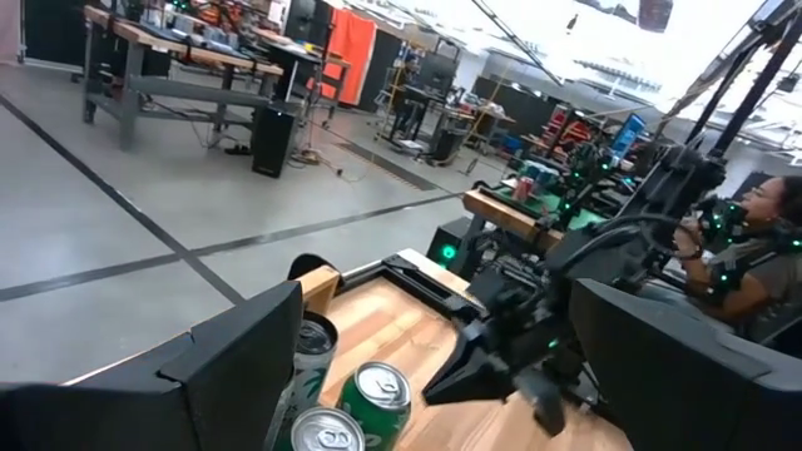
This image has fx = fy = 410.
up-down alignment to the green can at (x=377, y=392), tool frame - down 19.6 centimeters
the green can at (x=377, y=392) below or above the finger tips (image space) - below
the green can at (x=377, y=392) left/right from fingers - left 3.3 centimeters
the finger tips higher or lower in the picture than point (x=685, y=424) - higher
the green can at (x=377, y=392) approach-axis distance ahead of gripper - 18.2 centimeters
